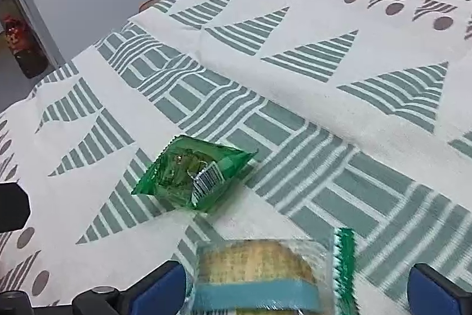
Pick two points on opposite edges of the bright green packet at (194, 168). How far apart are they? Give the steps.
Physical span ≈ 3.8 cm
Edges: (185, 208), (201, 140)
Apparent span = √((201 − 185)² + (208 − 140)²) = 70 px
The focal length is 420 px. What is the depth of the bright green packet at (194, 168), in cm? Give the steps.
Distance from the camera = focal length × physical span ÷ apparent span = 420 × 3.8 ÷ 70 = 22.8 cm
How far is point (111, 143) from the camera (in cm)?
29.4
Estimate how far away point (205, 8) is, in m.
0.407
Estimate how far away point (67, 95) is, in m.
0.367
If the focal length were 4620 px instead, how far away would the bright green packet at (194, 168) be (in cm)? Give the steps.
Distance from the camera = focal length × physical span ÷ apparent span = 4620 × 3.8 ÷ 70 = 250.8 cm
